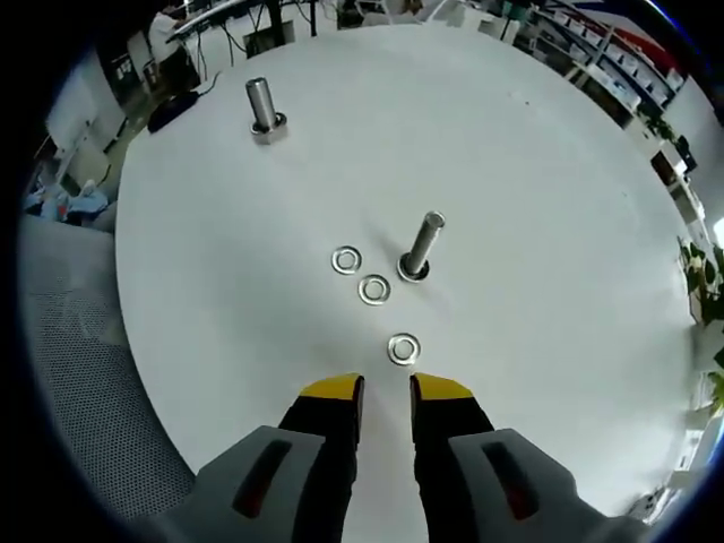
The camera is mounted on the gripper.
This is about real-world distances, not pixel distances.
How distant is the spot at pixel 208,425 from the spot at pixel 494,136?

0.368 m

Say the depth of the spot at pixel 235,249.

0.150 m

Which one is closer to the lens, the spot at pixel 494,136 or the spot at pixel 208,425, in this image?

The spot at pixel 208,425

